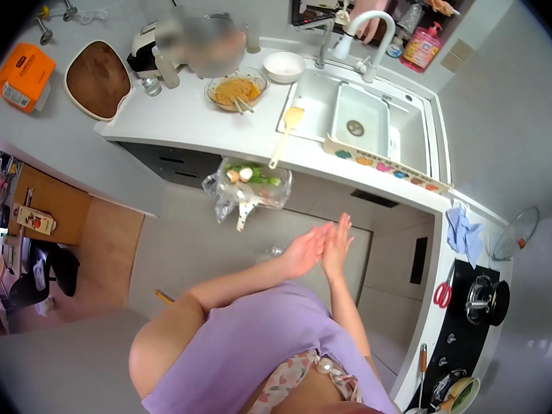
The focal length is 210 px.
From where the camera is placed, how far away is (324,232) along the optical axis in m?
0.454

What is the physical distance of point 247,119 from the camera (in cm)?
66.4

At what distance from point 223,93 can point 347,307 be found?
0.734m

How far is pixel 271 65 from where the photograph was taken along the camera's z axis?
68.6 centimetres

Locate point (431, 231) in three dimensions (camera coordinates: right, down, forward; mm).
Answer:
(619, 88, 680)

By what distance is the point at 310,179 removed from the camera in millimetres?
1230

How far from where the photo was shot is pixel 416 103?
72.4 centimetres

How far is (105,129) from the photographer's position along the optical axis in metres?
0.658

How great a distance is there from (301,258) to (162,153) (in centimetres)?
79.3

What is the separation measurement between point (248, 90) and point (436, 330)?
1.096m

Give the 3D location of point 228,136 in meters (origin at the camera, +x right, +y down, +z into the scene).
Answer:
(-0.157, -0.234, 0.665)

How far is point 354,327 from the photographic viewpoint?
0.384 metres

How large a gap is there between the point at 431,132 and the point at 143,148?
4.159 ft

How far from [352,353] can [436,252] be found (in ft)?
1.862

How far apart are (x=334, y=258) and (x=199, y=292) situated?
293mm

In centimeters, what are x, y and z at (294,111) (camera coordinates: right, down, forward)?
(6.2, -33.7, 69.0)

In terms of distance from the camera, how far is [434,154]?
0.668 m

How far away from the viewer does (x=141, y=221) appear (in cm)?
133.7
